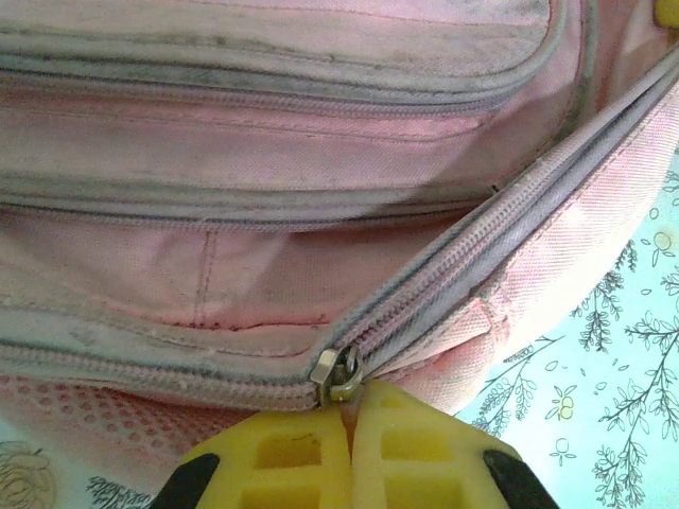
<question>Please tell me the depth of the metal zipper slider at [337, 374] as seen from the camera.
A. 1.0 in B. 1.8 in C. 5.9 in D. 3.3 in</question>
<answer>D</answer>
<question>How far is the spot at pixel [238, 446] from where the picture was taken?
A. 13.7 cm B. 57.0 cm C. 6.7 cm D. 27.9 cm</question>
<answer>C</answer>
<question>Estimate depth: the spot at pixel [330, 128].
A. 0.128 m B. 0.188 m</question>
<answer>A</answer>
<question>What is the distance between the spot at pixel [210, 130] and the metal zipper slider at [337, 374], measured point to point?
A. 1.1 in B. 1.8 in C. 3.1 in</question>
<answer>C</answer>
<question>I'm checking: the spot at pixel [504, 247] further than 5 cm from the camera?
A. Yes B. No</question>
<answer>A</answer>
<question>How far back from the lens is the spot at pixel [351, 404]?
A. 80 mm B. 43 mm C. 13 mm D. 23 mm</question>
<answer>A</answer>
